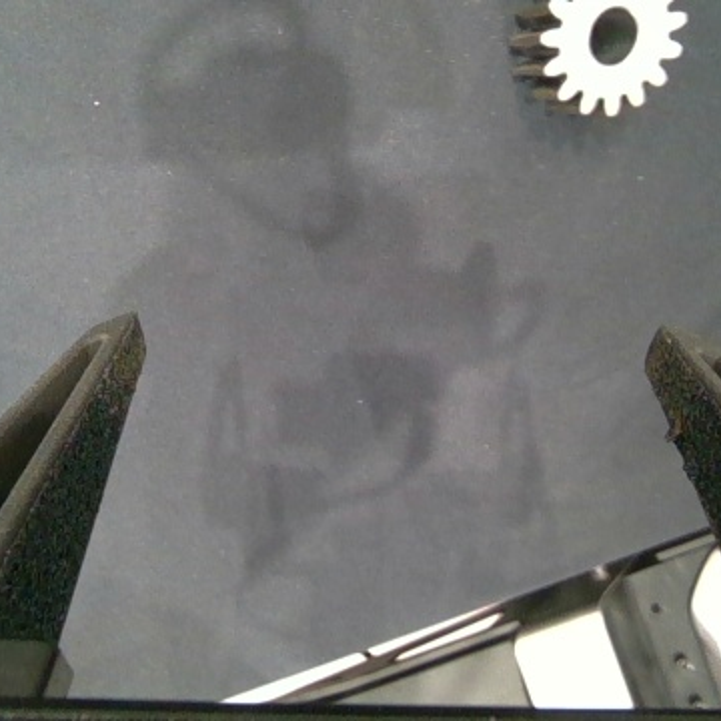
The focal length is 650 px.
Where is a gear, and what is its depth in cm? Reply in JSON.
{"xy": [593, 47], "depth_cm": 19.6}
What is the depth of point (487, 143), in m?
0.213
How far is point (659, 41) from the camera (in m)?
0.184
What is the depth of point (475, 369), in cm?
24.8
